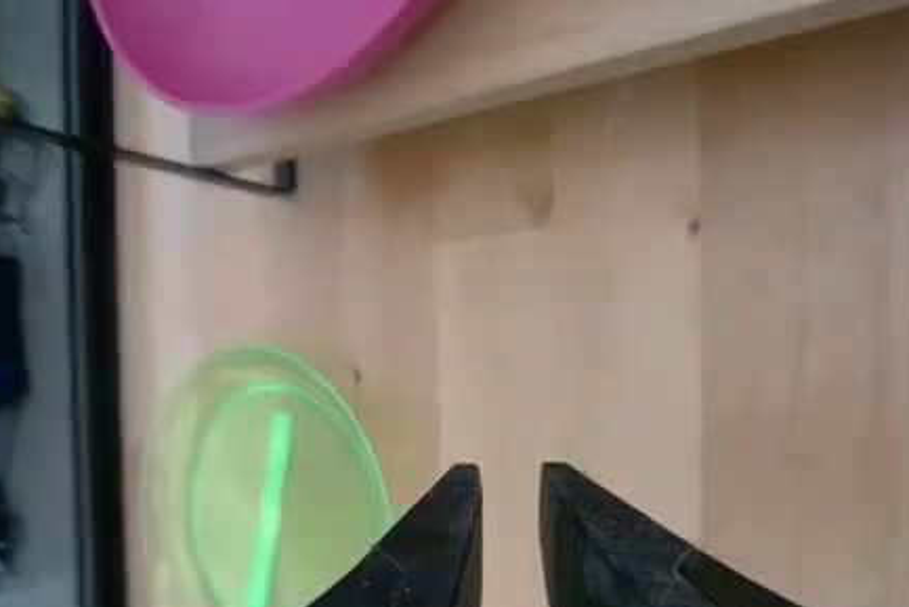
Sideways move to line up with the small lime-green plate at column 261, row 494, please.
1: 9.7 cm to the left
2: 9.7 cm to the right
1
Could you estimate how far the small lime-green plate at column 261, row 494 is from the camera?
1: 10.3 cm
2: 6.0 cm
3: 17.7 cm
4: 30.3 cm
4
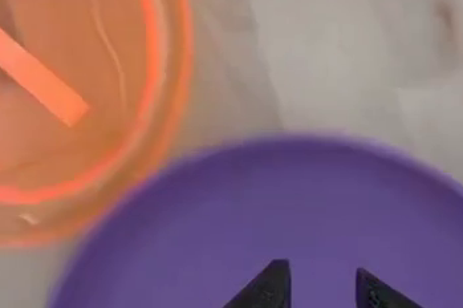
Sideways move to line up with the purple plate at column 381, row 238, please.
1: 3.1 cm to the right
2: 3.1 cm to the left
1
Could you estimate how far the purple plate at column 381, row 238 is from the camera?
1: 76.7 cm
2: 36.1 cm
3: 17.0 cm
4: 8.0 cm
3
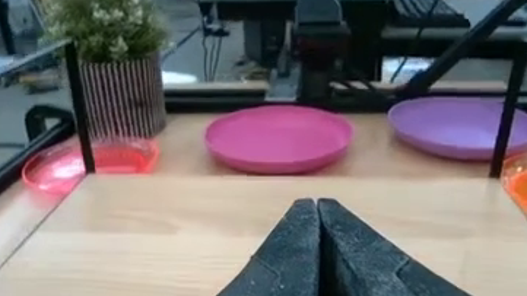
Sideways move to line up with the shelf board at column 243, row 222, please.
1: 3.6 cm to the right
2: 3.6 cm to the left
2
Could you estimate how far the shelf board at column 243, row 222 is from the camera?
1: 20.8 cm
2: 38.8 cm
2
